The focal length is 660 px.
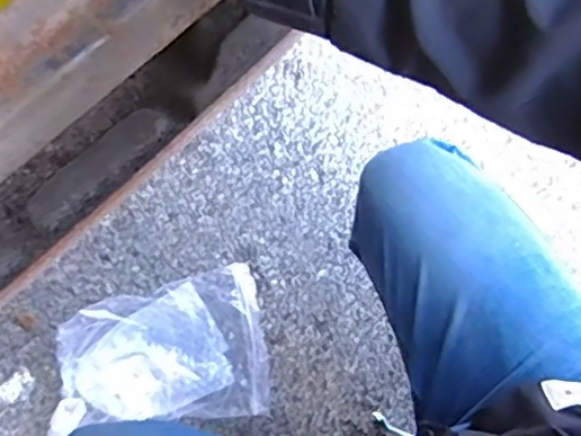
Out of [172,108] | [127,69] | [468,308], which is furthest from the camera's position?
[468,308]

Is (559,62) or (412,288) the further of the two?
(412,288)

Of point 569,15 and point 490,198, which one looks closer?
point 569,15

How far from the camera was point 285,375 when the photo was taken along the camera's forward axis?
0.87 m

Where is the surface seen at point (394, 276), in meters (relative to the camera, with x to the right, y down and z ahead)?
(0.102, 0.057, 0.634)

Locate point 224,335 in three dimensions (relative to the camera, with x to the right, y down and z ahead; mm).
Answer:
(-85, 153, 873)

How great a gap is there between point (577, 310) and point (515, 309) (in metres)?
0.06

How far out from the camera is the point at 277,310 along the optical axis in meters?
0.88

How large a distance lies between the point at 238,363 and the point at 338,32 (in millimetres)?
665

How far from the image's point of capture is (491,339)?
0.57m

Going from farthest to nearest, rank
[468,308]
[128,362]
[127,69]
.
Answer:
1. [128,362]
2. [468,308]
3. [127,69]

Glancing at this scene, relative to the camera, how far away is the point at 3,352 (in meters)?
0.89

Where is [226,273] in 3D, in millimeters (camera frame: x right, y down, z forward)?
(-85, 74, 895)

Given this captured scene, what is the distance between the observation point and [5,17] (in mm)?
287

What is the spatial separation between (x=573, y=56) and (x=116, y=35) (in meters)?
0.21

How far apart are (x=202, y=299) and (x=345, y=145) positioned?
0.29 m

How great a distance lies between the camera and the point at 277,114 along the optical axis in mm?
953

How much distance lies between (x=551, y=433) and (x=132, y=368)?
22.14 inches

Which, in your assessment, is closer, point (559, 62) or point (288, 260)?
point (559, 62)

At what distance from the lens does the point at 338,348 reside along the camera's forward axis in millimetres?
875

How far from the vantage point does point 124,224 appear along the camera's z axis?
919 mm

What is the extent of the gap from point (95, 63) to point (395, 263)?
387mm

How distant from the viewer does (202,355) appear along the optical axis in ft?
2.85
